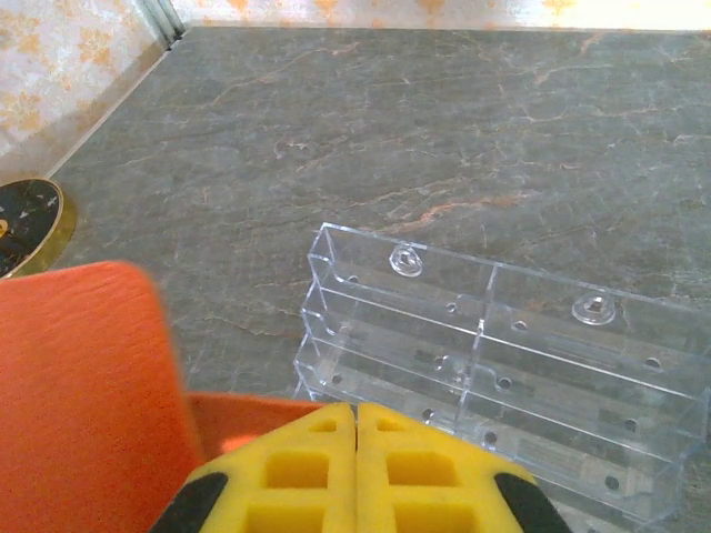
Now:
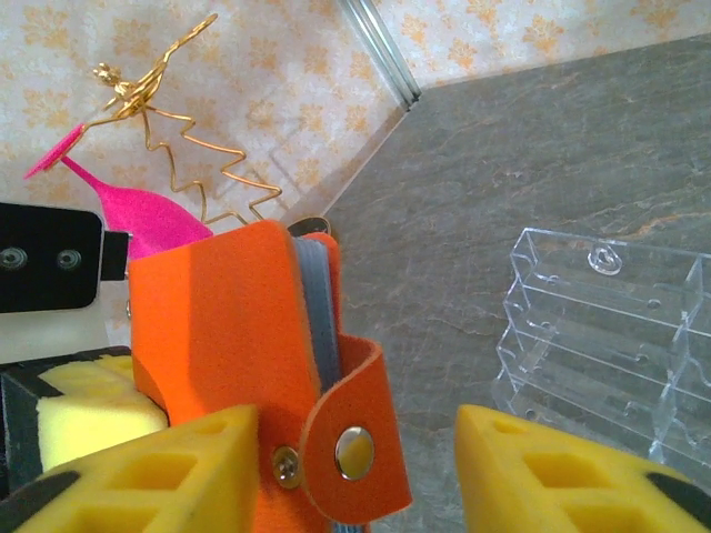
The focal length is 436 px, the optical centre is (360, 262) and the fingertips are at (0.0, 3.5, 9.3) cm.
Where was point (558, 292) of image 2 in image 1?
[358, 296]
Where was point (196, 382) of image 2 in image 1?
out of view
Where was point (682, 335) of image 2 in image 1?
[480, 342]
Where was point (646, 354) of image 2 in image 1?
[446, 361]
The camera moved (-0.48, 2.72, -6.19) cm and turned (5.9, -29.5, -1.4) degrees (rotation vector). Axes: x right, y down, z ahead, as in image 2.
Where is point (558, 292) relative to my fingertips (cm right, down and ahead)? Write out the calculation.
Match in image 1: (358, 296)
Lens distortion: small
Corrected for the turn = (358, 296) rotated by (-5.9, 29.5, 1.4) degrees = (604, 354)
Shift in y = 354 - 292 = 62 px
Pixels from centre = 354 - 262 = 92 px
Depth = (focal length · move down - pixels from centre · move ahead) / shift = (436 · 2.72 - 92 · (-6.19)) / 62 = (1185.92 - (-569.48)) / 62 = 1755.4 / 62 = 28.3 cm
Right of the camera = (x - centre x) · depth / focal length = (558 - 360) · 28.3 / 436 = 12.9 cm
Down from the camera = (y - centre y) · depth / focal length = (292 - 262) · 28.3 / 436 = 1.9 cm
Offset = (right, down, depth) - fingertips = (12.9, 1.9, 28.3) - (0.0, 3.5, 9.3) = (12.9, -1.6, 19.0) cm
Would the fingertips close on that exact spot? no
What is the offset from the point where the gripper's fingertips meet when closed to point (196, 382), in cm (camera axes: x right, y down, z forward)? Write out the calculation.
Match in image 1: out of view, so can't triangulate
Depth ≈ 10.7 cm
Right of the camera = (x - centre x) · depth / focal length = (196 - 360) · 10.7 / 436 = -4.0 cm
Down from the camera = (y - centre y) · depth / focal length = (382 - 262) · 10.7 / 436 = 2.9 cm
Offset = (right, down, depth) - fingertips = (-4.0, 2.9, 10.7) - (0.0, 3.5, 9.3) = (-4.0, -0.6, 1.4) cm
Would the fingertips close on that exact spot? maybe
